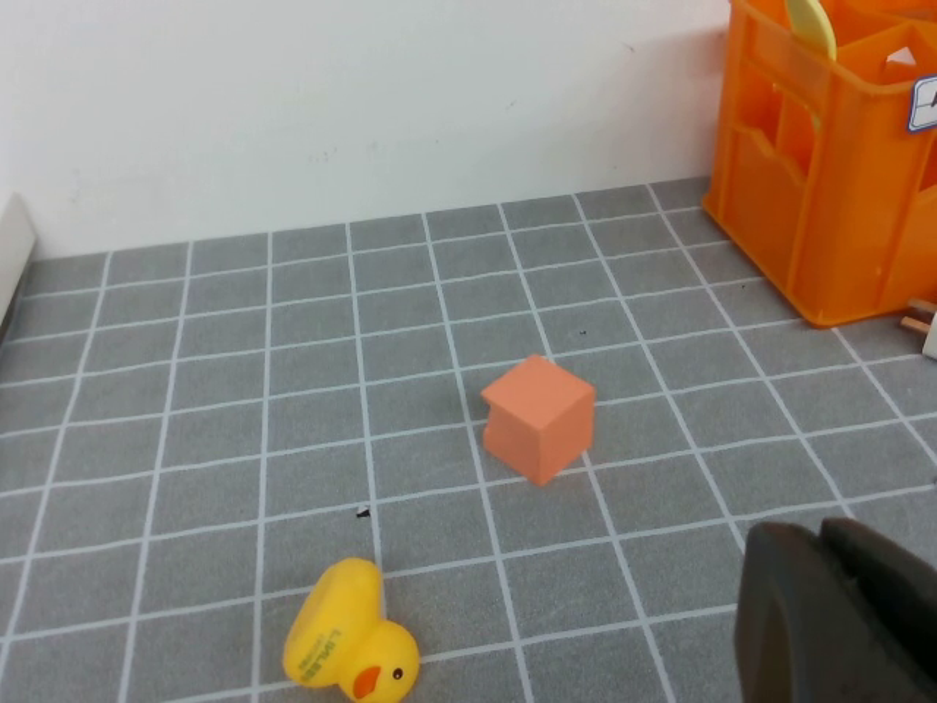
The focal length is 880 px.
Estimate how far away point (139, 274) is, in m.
0.551
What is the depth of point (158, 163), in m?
0.537
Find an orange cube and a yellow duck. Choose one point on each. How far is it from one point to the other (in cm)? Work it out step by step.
Orange cube: at (539, 418), depth ≈ 37.6 cm
Yellow duck: at (349, 640), depth ≈ 30.6 cm
Difference in the image plane ≈ 10.2 cm
Depth difference = 37.6 - 30.6 = 7.0 cm
Total distance = √(difference in the image plane² + depth difference²) = √(10.2² + 7.0²) = 12.4 cm
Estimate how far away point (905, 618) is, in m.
0.088
